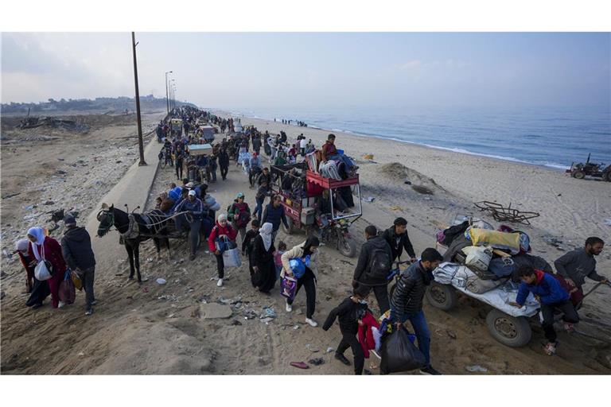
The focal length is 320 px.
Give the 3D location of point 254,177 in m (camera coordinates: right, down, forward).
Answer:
(-2.22, -1.14, 14.27)

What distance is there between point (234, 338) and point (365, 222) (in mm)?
6536

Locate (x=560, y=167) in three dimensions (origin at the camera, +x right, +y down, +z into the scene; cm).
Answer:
(2428, -345, 3086)

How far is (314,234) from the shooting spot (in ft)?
29.3

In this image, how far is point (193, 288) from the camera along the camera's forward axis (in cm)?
671

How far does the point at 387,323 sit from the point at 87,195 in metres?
14.5

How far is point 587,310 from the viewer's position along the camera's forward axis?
20.5 ft

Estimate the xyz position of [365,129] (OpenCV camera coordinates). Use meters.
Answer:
(13.23, -16.20, 71.38)

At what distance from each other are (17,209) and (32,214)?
129 cm

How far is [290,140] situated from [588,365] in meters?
30.6

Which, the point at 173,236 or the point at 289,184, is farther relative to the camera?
the point at 289,184

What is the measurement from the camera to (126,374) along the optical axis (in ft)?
12.8

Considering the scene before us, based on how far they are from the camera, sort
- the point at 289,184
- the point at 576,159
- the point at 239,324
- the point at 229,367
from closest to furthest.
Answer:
the point at 229,367 < the point at 239,324 < the point at 289,184 < the point at 576,159

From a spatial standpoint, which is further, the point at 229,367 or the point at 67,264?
the point at 67,264

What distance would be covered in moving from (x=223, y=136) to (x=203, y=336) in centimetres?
2850

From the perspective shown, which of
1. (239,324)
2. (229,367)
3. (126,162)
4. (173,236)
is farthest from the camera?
(126,162)

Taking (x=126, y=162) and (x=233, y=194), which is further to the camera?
(x=126, y=162)

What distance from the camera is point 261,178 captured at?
988 centimetres

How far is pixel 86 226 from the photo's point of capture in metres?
9.59

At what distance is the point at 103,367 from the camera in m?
3.95

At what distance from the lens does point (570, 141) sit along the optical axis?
46.8 m

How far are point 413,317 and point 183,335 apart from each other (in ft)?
10.8

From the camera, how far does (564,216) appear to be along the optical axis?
1400 cm
